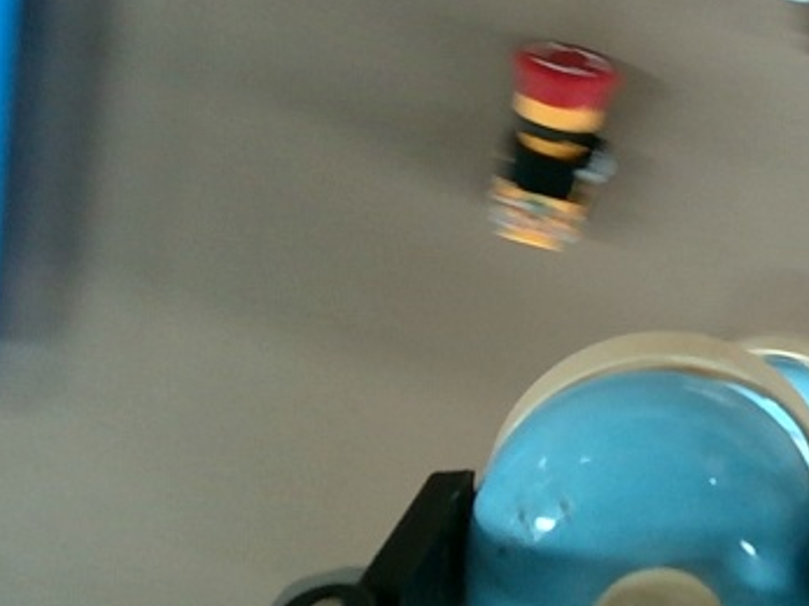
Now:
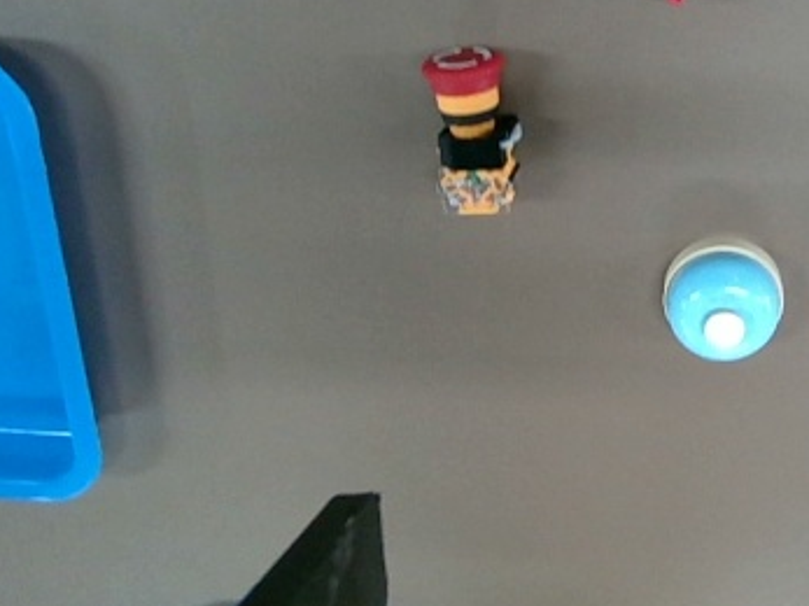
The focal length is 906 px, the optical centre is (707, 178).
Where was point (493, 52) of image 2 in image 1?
[604, 64]
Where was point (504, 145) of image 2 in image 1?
[582, 175]
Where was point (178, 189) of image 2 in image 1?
[166, 106]
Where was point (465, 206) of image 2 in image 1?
[510, 228]
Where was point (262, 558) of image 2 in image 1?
[136, 542]
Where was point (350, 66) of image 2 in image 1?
[424, 24]
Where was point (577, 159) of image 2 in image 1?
[656, 207]
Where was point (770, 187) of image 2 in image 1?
out of view
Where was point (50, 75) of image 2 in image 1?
out of view
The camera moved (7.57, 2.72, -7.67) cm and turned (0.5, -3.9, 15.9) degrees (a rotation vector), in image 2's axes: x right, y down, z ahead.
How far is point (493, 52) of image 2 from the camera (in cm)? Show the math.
In image 1: (604, 64)
Lens distortion: small
Corrected for the turn = (604, 64) rotated by (-0.5, 3.9, -15.9) degrees = (639, 96)
Shift in x = 639 − 493 = 146 px
Pixels from centre = 639 − 707 = -68 px
Depth = (focal length × move right − pixels from centre × move ahead) ÷ shift = (906 × 7.57 − (-68) × (-7.67)) ÷ 146 = (6858.42 − 521.56) ÷ 146 = 6336.86 ÷ 146 = 43.4 cm
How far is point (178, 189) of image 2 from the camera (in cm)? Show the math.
In image 1: (166, 106)
Lens distortion: small
Corrected for the turn = (166, 106) rotated by (-0.5, 3.9, -15.9) degrees = (248, 253)
Shift in x = 248 − 178 = 70 px
Pixels from centre = 248 − 707 = -459 px
Depth = (focal length × move right − pixels from centre × move ahead) ÷ shift = (906 × 7.57 − (-459) × (-7.67)) ÷ 70 = (6858.42 − 3520.53) ÷ 70 = 3337.89 ÷ 70 = 47.7 cm
